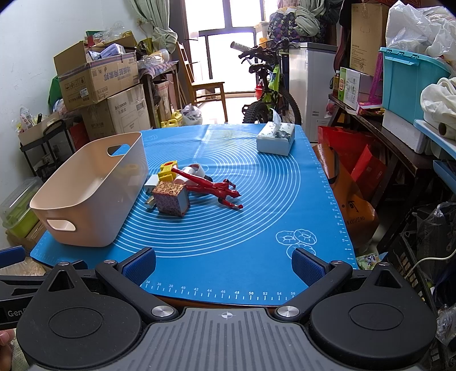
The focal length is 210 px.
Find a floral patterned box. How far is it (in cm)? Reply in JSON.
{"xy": [170, 199], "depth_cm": 37.9}
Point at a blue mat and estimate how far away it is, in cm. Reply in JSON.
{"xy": [228, 228], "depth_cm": 37.1}
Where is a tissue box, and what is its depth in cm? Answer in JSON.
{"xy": [275, 138], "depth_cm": 53.4}
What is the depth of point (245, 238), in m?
0.349
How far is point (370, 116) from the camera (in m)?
0.787
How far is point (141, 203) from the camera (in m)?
0.445
